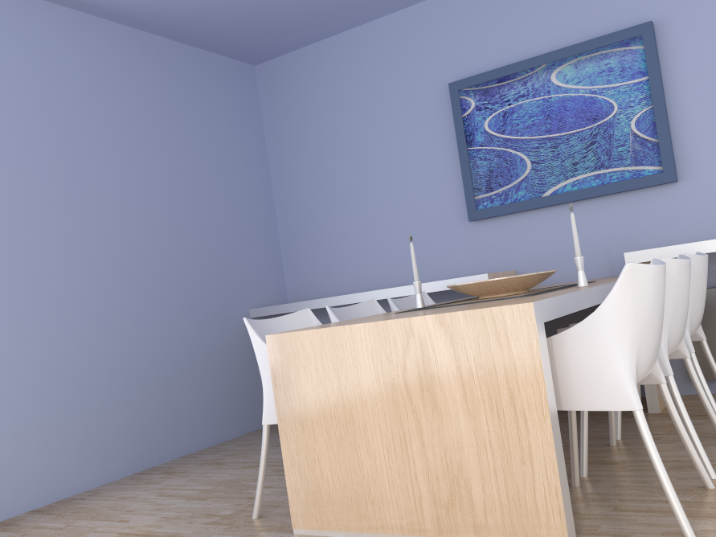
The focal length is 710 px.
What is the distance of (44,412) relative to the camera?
12.0 ft

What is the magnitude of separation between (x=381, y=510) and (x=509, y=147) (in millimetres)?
2726

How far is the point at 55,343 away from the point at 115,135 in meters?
1.31

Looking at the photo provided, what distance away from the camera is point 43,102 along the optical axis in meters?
3.92

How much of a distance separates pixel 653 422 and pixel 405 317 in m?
1.84

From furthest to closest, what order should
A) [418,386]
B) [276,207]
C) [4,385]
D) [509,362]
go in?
[276,207], [4,385], [418,386], [509,362]

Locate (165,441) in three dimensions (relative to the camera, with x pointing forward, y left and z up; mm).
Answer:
(4274, 1155, -1038)

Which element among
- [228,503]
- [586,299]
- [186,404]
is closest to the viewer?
[586,299]

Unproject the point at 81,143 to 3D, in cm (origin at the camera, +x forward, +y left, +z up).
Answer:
(409, 157, 71)

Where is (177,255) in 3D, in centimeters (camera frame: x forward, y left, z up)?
(457, 115, 8)

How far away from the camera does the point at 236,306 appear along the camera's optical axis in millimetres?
4969

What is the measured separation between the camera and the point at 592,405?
2.11 m

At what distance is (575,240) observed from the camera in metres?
2.92

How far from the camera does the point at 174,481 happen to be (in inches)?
146

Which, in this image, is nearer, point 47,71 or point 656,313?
point 656,313

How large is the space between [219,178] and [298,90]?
0.92 m

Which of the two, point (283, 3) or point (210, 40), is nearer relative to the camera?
point (283, 3)

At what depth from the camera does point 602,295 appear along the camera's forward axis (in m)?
2.72

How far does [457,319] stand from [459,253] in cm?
256

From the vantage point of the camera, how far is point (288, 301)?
17.9ft

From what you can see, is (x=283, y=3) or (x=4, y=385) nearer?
(x=4, y=385)

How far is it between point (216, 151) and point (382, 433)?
3214mm

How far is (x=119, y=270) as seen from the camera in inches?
165
